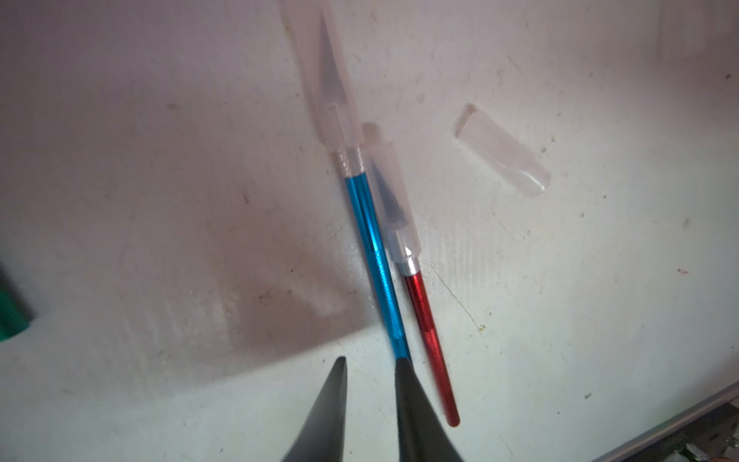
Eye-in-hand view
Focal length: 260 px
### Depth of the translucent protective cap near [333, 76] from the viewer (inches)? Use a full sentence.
Along the camera's viewing axis, the translucent protective cap near [333, 76] is 3.2 in out.

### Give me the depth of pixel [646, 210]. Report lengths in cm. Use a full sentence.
From the lens, pixel [646, 210] is about 14.4 cm away.

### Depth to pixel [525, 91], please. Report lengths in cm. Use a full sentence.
In this image, the depth of pixel [525, 91] is roughly 10.2 cm.

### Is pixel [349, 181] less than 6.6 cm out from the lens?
nope

